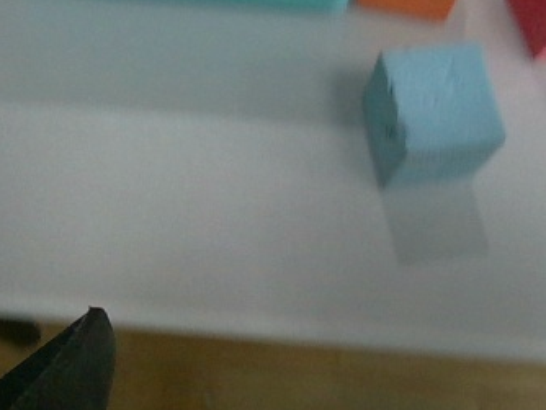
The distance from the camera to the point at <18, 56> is 0.396m.
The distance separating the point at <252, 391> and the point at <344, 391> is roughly 0.149m.
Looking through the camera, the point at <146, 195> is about 0.370m away.
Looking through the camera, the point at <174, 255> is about 0.359m away.
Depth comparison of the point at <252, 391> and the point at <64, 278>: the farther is the point at <252, 391>.
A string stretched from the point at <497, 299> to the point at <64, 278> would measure 0.237m.
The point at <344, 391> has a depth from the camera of 1.062m.
